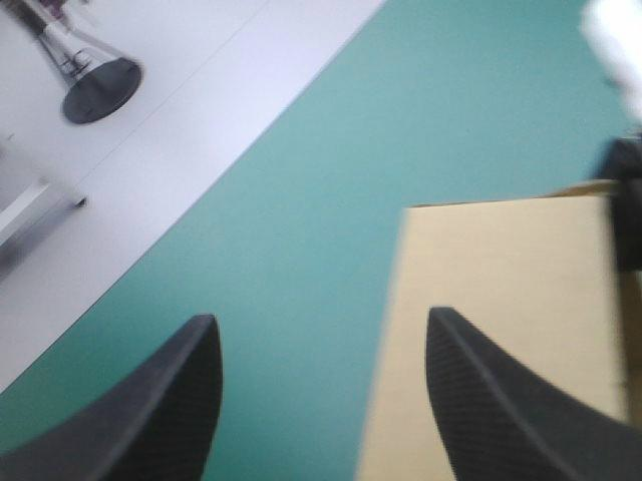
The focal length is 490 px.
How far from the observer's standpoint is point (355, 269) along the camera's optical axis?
0.49 meters

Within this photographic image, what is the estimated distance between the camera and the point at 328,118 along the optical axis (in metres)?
0.64

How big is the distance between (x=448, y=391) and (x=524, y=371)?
1.9 centimetres

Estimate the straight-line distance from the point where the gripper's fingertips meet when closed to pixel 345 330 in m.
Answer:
0.34

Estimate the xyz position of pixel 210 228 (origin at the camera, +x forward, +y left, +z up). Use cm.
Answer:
(59.5, 12.8, -1.6)

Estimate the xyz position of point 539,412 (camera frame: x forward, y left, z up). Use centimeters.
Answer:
(7.3, -3.2, -2.9)

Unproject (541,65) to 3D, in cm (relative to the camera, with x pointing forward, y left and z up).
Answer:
(56.1, -25.1, 16.9)

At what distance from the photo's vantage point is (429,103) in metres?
0.59

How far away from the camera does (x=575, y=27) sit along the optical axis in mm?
576

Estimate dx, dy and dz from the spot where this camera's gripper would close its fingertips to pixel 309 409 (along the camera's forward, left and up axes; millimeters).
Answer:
(306, 8, -134)

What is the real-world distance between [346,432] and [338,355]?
0.07 meters

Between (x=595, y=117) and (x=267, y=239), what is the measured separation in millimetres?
357

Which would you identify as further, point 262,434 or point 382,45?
point 382,45

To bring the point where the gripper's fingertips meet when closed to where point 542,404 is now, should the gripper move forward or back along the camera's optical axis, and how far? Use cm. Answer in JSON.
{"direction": "back", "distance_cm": 4.4}

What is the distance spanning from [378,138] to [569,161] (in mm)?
203

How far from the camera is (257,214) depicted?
0.58 meters

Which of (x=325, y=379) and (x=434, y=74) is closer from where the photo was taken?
(x=325, y=379)

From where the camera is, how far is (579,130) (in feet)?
1.61

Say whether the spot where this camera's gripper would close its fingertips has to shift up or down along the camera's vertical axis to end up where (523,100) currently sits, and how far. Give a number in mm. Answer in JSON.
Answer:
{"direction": "up", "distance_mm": 156}

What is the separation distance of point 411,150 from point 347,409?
0.28 m

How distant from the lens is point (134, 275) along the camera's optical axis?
594mm

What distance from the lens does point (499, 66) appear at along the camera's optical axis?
58.2cm

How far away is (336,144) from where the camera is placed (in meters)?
0.60

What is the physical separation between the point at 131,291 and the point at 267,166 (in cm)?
21.8

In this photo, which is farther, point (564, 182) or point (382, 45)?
point (382, 45)
